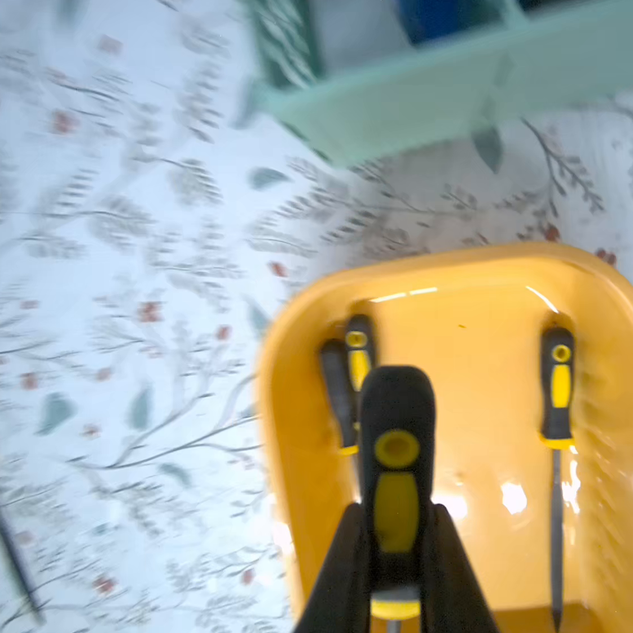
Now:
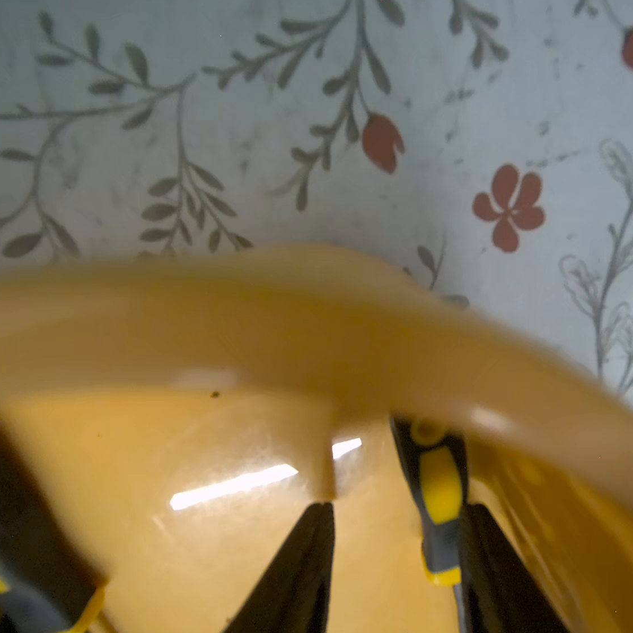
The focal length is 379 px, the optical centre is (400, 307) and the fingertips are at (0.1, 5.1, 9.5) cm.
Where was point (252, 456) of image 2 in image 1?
[469, 361]
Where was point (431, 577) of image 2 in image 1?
[545, 442]
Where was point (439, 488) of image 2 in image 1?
[561, 386]
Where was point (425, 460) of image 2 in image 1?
[556, 369]
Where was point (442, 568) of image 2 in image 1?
[554, 438]
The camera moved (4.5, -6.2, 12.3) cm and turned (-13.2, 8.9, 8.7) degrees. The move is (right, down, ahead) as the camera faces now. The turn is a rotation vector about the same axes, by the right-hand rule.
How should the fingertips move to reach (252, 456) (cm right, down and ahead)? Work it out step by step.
In image 1: (469, 361)
Lens distortion: small
With the camera's turn undone = (469, 361) rotated by (13.2, -8.9, -8.7) degrees = (410, 267)
Disparity in y = 267 - 456 = -189 px
Pixels from centre = 267 - 307 = -40 px
Depth = (focal length · move down - pixels from centre · move ahead) / disparity = (379 · (-6.2) - (-40) · 12.3) / (-189) = (-2349.8 - (-492)) / (-189) = -1857.8 / (-189) = 9.8 cm
Right of the camera ≈ -3.8 cm
Down from the camera ≈ 3.6 cm
From the fingertips = (right, down, depth) - fingertips = (-3.8, 3.6, 9.8) - (0.1, 5.1, 9.5) = (-3.9, -1.5, 0.3) cm
Between the fingers? maybe
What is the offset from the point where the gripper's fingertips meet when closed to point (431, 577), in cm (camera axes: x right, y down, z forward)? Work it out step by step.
In image 1: (545, 442)
Lens distortion: small
With the camera's turn undone = (545, 442) rotated by (13.2, -8.9, -8.7) degrees = (486, 329)
Disparity in y = 329 - 577 = -248 px
Pixels from centre = 329 - 307 = 22 px
Depth = (focal length · move down - pixels from centre · move ahead) / disparity = (379 · (-6.2) - 22 · 12.3) / (-248) = (-2349.8 - 270.6) / (-248) = -2620.4 / (-248) = 10.6 cm
Right of the camera ≈ 0.9 cm
Down from the camera ≈ 7.1 cm
From the fingertips = (right, down, depth) - fingertips = (0.9, 7.1, 10.6) - (0.1, 5.1, 9.5) = (0.8, 2.0, 1.1) cm
Between the fingers? no
